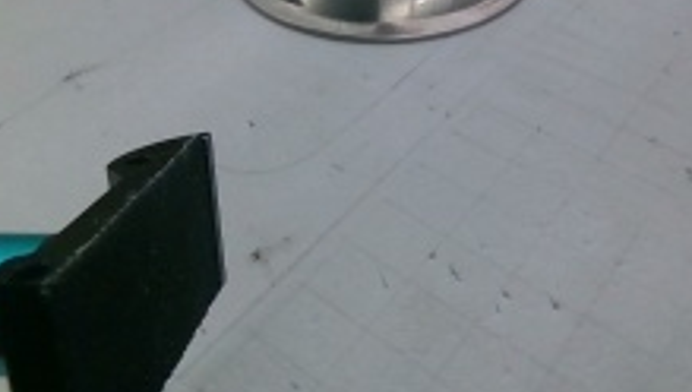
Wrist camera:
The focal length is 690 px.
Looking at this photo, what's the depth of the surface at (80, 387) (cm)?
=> 7.1
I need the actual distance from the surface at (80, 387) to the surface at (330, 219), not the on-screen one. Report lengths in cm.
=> 14.7
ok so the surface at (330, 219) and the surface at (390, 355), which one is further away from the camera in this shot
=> surface at (330, 219)
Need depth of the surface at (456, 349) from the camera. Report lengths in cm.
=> 18.5
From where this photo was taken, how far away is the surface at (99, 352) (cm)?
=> 7.4
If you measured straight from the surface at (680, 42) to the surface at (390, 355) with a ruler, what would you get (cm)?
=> 18.3
